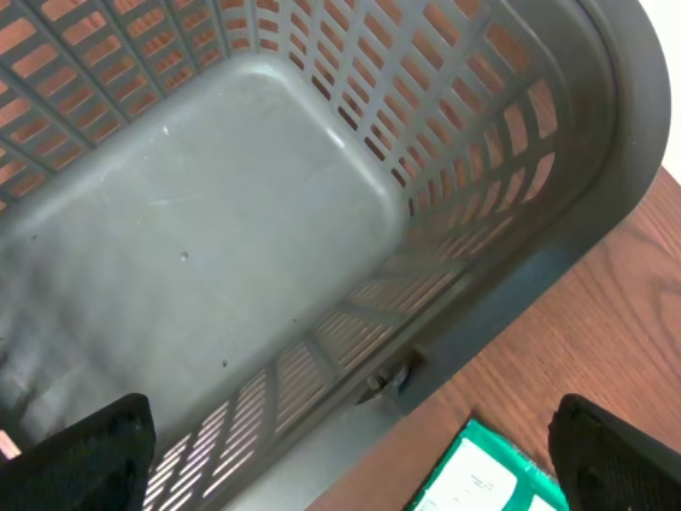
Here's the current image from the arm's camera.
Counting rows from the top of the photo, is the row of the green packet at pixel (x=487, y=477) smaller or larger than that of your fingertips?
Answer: larger
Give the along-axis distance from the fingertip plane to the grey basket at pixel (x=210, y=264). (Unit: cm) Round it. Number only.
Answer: 29
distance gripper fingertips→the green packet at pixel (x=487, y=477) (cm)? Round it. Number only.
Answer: 37
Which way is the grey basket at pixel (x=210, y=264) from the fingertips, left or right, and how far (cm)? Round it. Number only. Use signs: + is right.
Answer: -12
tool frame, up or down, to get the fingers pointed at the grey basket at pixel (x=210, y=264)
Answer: down
